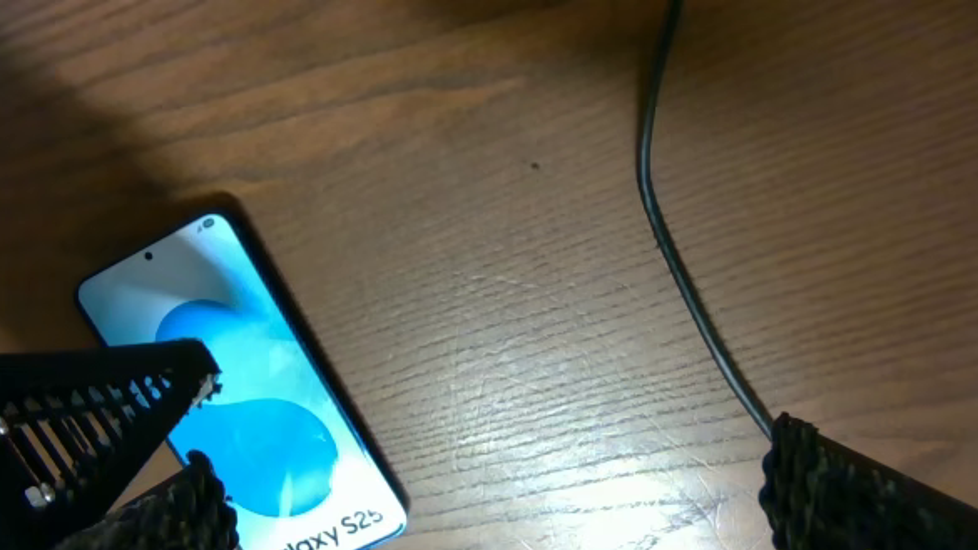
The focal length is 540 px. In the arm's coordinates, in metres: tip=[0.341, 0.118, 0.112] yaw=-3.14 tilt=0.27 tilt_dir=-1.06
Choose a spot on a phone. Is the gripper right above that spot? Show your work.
Phone: at (194, 290)
Where the gripper would land: (521, 329)
Offset right in the picture ~ -0.132 m
Offset up in the picture ~ 0.014 m
Picture right, in the arm's axes = (cos(yaw), sin(yaw)) = (cos(-3.14), sin(-3.14)) = (-1.000, -0.002)
Picture up, in the arm's axes = (-sin(yaw), cos(yaw)) = (0.002, -1.000)
Move = offset right * picture right + offset up * picture up = -0.132 * (-1.000, -0.002) + 0.014 * (0.002, -1.000) = (0.132, -0.014) m
Goal = tip + move = (0.341, 0.118) + (0.132, -0.014) = (0.473, 0.104) m
Distance to move = sqrt(0.132**2 + (-0.014)**2) = 0.133 m
Lined up (within 0.02 m)? 0.133 >= 0.02, so no
